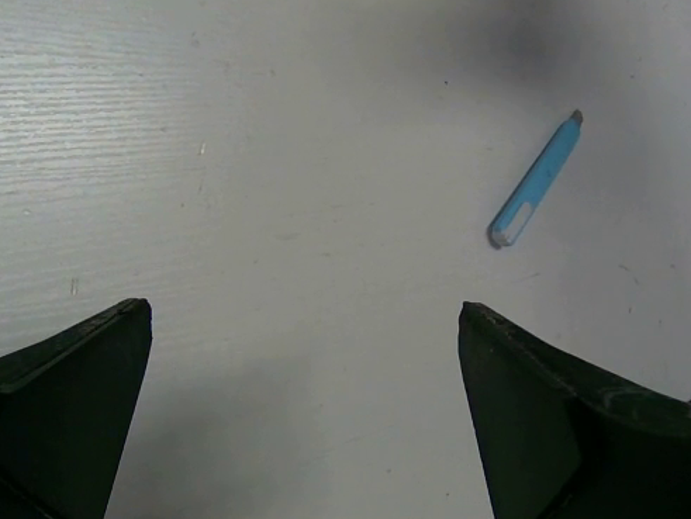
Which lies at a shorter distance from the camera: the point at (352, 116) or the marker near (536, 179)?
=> the point at (352, 116)
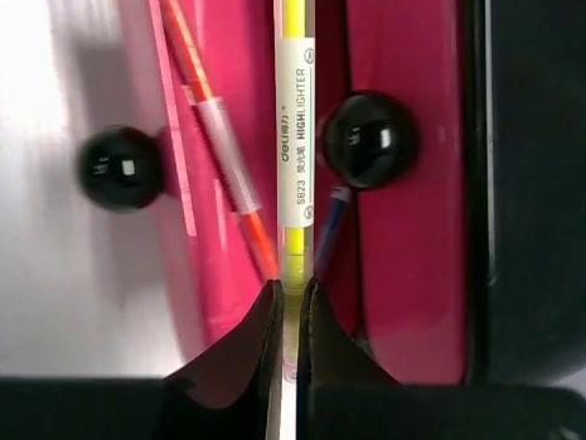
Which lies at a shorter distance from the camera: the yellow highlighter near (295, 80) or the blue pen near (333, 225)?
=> the yellow highlighter
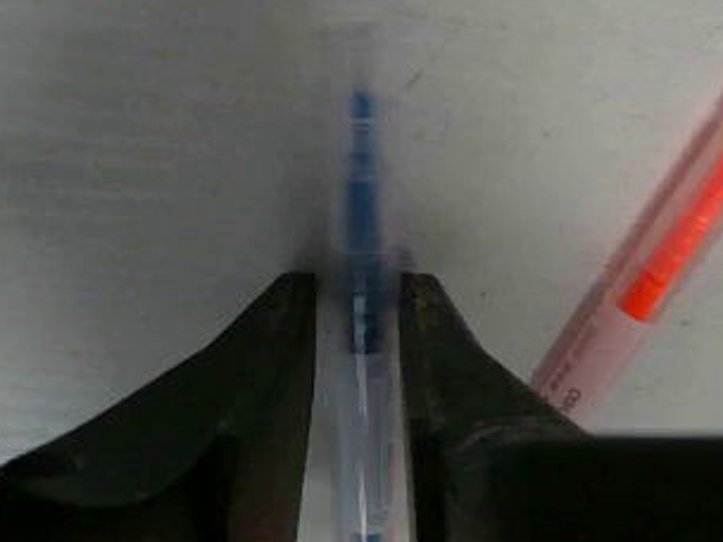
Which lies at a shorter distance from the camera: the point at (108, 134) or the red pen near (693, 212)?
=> the point at (108, 134)
